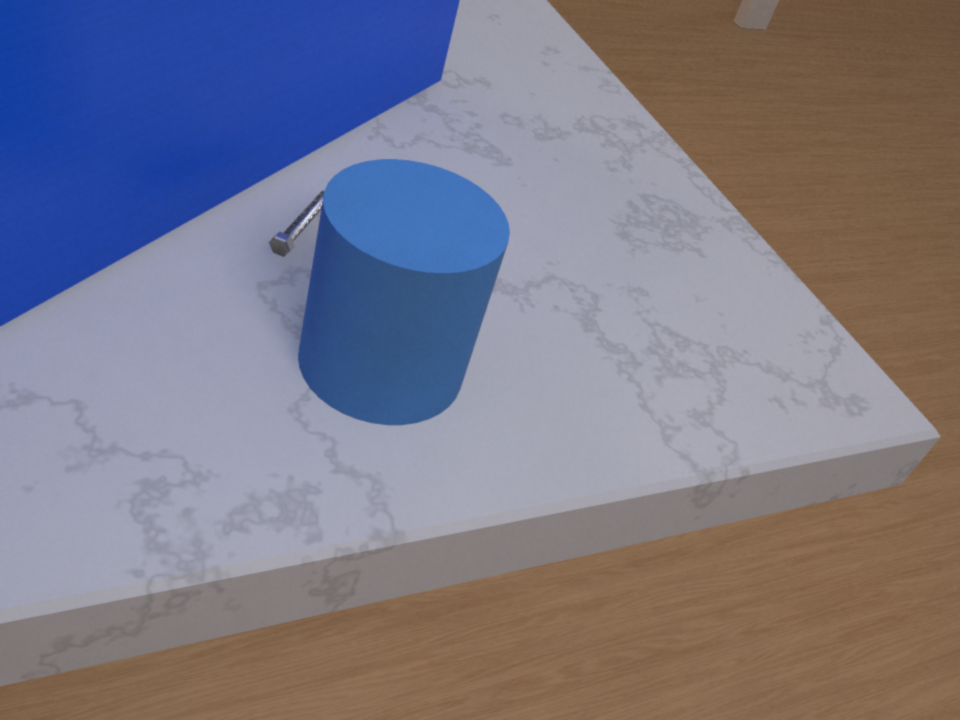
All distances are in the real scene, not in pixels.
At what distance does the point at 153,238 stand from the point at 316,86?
2.96 inches

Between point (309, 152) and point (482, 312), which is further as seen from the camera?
point (309, 152)

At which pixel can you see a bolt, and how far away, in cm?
(297, 226), 29.3 cm

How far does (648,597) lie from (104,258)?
0.897 metres

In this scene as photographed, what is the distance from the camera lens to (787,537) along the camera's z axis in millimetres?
1178

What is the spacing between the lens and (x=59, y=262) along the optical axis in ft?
0.807

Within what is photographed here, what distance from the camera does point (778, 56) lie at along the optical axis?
2.335 meters

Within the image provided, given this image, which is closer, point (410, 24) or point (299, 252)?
point (299, 252)

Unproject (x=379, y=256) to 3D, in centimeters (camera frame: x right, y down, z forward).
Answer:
(-2.2, -2.3, 21.6)

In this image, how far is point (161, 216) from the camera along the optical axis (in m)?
0.274

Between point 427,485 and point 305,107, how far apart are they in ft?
0.460

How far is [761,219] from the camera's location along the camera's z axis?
5.689 ft

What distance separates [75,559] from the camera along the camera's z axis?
201 mm

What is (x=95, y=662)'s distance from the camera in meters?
0.212

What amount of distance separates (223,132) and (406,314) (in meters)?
0.096

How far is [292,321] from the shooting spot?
269 millimetres

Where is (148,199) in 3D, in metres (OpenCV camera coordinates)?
(-0.091, -0.044, 0.264)

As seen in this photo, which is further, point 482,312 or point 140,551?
point 482,312
